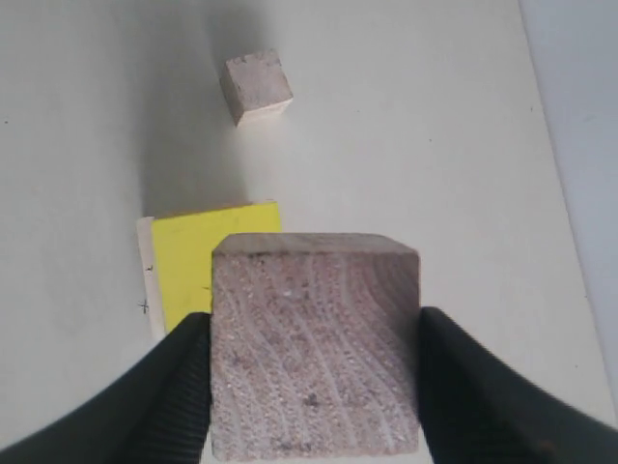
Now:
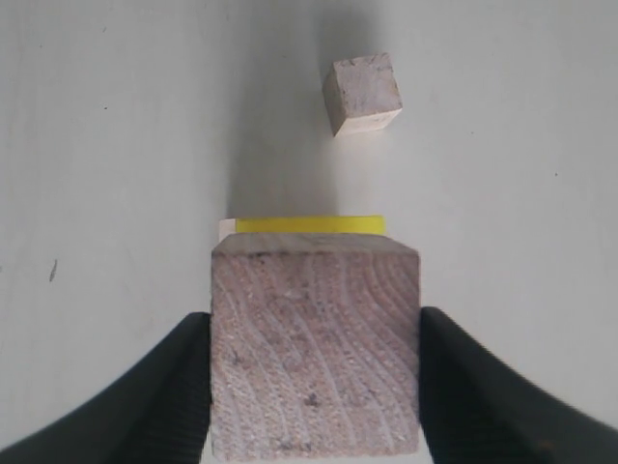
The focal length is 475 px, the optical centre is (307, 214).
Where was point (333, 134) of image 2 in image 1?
[235, 124]
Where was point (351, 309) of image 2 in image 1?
moved
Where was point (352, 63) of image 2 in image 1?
[244, 60]
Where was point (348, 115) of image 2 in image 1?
[245, 109]
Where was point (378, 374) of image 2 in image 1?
moved
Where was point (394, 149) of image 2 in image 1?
[291, 134]
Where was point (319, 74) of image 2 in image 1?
[214, 70]
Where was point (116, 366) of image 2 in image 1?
[53, 363]
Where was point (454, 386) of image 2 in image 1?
on the gripper
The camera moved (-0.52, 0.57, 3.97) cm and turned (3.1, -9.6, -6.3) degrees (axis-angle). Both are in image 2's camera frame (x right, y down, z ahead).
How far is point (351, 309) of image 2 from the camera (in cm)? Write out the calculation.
Same point in image 1: it moved, so can't triangulate
Depth ≈ 10.3 cm
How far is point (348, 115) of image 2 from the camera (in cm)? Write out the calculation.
Same point in image 1: (245, 109)
Lens distortion: small
Without the rotation = (245, 109) rotated by (-3.1, 9.6, 6.3) degrees = (335, 134)
Disparity in y = 134 - 115 = 19 px
Pixels from centre = 134 - 214 = -80 px
Depth = (focal length · move down - pixels from centre · move ahead) / disparity = (475 · 0.57 - (-80) · 3.97) / 19 = (270.75 - (-317.6)) / 19 = 588.35 / 19 = 31.0 cm
